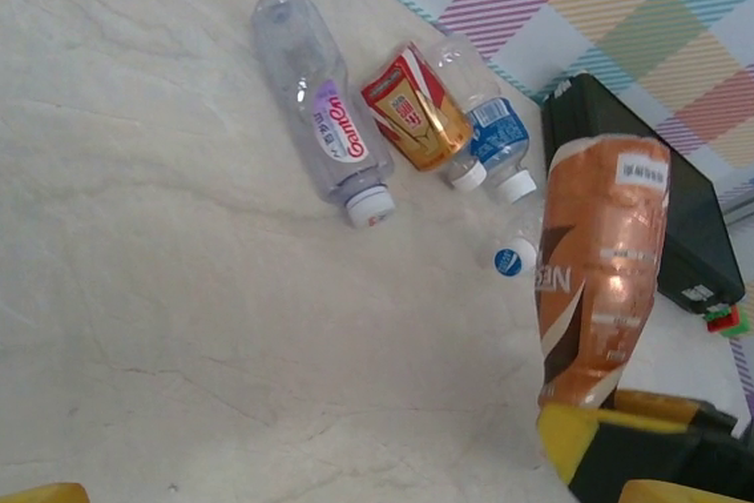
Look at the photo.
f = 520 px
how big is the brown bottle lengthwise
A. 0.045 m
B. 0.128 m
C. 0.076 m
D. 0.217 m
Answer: B
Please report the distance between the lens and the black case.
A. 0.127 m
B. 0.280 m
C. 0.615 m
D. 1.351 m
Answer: C
